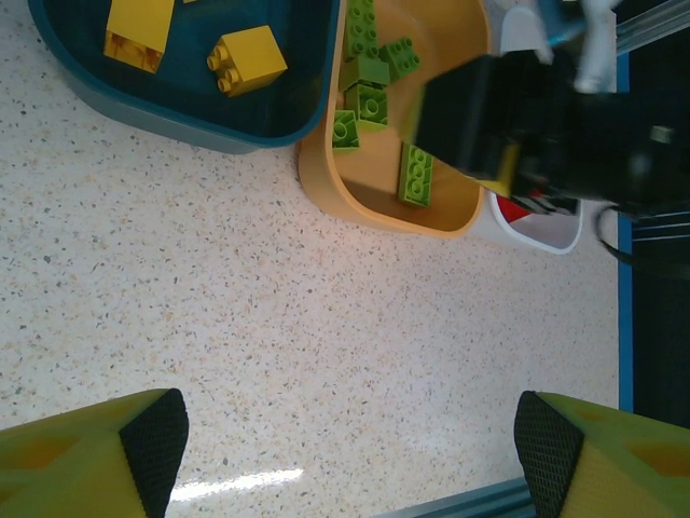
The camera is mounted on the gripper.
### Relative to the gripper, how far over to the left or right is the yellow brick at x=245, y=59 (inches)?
2.9 inches left

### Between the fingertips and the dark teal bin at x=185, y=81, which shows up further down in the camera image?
The fingertips

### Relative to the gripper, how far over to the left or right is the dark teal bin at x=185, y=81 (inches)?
4.6 inches left

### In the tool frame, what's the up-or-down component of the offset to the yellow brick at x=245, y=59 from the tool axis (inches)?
2.5 inches up

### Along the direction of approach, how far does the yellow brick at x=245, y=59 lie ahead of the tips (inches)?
9.7 inches

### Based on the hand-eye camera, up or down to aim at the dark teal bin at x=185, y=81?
Up

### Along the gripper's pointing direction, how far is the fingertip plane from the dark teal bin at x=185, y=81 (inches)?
9.7 inches

